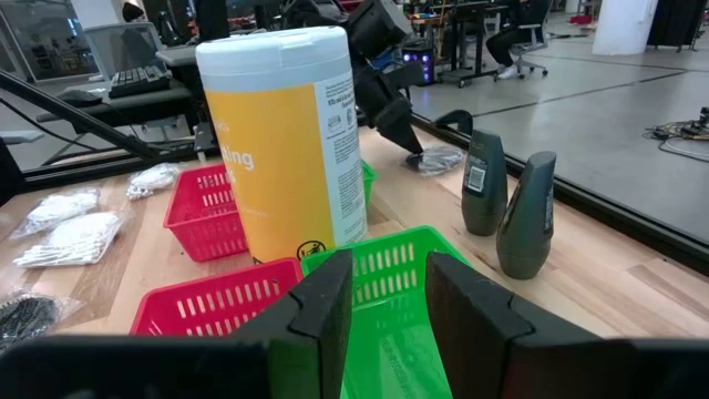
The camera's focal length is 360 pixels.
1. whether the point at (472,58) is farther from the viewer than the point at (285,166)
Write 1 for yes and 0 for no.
1
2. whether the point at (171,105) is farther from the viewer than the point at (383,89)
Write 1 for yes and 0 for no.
1
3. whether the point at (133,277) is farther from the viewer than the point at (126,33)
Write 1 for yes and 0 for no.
0
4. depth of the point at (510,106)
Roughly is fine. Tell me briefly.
The camera is 154 in from the point at (510,106).
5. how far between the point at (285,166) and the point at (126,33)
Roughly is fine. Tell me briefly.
Roughly 98 in in a straight line.
